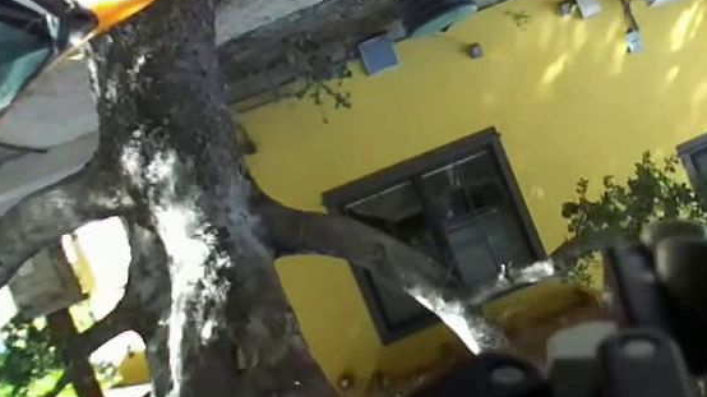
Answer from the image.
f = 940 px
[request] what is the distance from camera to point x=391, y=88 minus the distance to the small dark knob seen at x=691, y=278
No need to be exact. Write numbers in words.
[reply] six hundred sixty-seven centimetres
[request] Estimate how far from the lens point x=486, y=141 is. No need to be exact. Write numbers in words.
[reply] six hundred sixty-four centimetres
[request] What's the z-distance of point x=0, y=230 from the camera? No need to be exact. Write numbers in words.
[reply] five hundred fifteen centimetres
